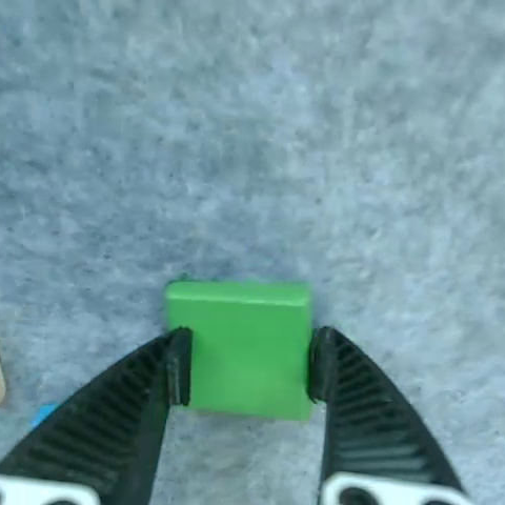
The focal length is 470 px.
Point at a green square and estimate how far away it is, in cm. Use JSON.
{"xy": [240, 339], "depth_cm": 11.6}
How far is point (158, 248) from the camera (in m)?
0.118
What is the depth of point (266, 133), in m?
0.107
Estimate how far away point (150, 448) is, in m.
0.096
